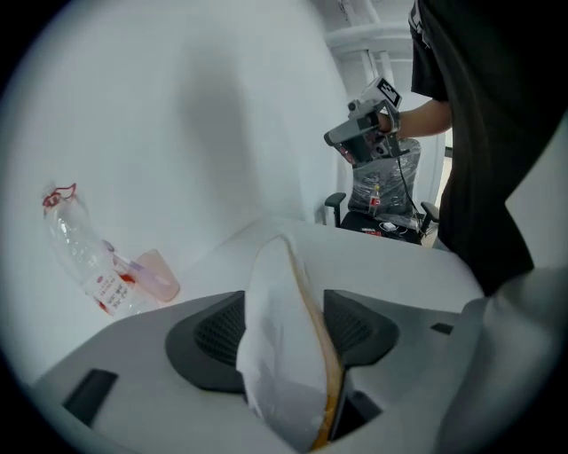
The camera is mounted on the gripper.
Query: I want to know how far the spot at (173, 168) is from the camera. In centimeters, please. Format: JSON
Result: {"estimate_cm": 22.5}
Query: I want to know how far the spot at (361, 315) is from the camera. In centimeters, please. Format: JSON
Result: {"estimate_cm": 5.4}
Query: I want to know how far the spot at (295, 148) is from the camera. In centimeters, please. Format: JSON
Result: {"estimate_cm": 54.2}
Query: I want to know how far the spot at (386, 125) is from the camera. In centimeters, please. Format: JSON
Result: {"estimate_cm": 16.4}
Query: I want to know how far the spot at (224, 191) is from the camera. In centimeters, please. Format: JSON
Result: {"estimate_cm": 34.0}
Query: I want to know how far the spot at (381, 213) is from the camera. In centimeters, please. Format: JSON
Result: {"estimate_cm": 79.3}
